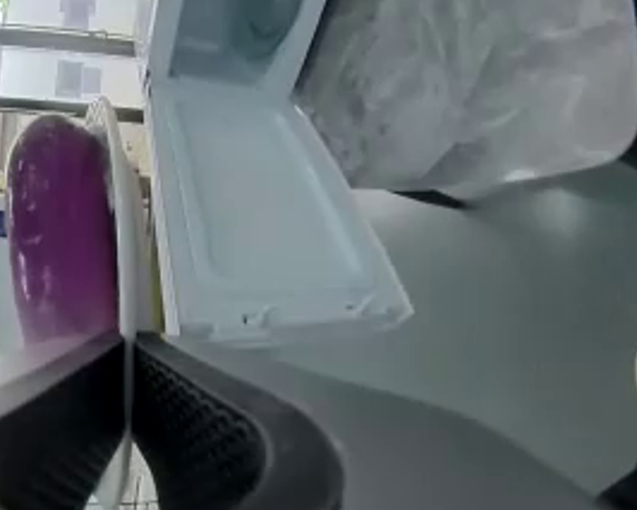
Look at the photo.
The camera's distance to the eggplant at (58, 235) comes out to 9.5 centimeters.
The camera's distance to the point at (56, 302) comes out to 10.0 centimeters.
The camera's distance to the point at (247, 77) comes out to 55.2 centimeters.
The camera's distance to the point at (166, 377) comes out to 9.2 centimeters.
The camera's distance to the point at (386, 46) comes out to 42.1 centimeters.
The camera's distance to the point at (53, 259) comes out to 9.6 centimeters.
